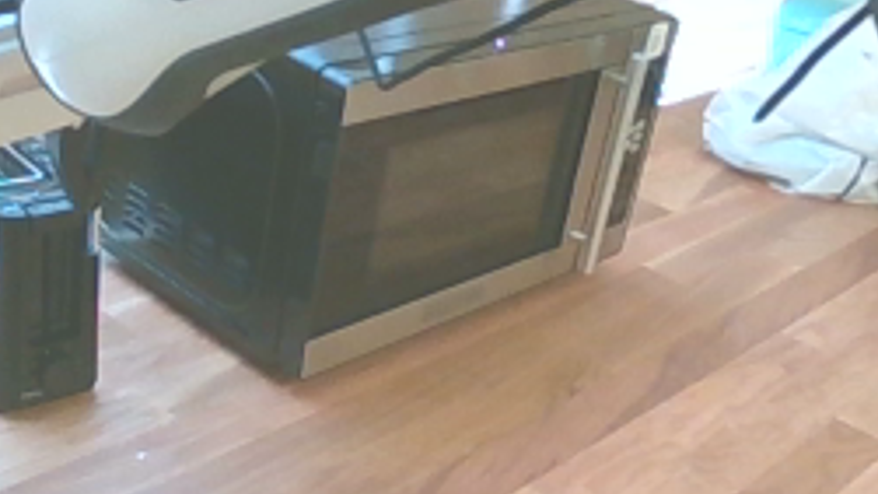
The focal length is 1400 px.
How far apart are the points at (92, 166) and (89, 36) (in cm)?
28.9
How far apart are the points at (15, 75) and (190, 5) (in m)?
0.231
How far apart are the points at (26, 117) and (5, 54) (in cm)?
5.4
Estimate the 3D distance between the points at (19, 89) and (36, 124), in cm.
3.1
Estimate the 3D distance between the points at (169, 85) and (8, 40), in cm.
18.9
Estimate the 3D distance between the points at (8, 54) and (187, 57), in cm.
20.2
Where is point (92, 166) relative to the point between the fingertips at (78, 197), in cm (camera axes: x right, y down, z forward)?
1.5, -1.8, -3.6
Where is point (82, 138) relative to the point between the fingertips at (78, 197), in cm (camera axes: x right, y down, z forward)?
1.4, -3.3, -6.4
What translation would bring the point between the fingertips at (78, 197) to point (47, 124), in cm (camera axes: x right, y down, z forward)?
0.3, -3.7, -10.5
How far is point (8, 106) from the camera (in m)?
0.752
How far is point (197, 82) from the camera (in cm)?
56.4
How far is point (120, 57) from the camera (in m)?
0.568
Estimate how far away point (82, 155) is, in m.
0.836
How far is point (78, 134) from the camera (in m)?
0.819
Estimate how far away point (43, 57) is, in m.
0.589
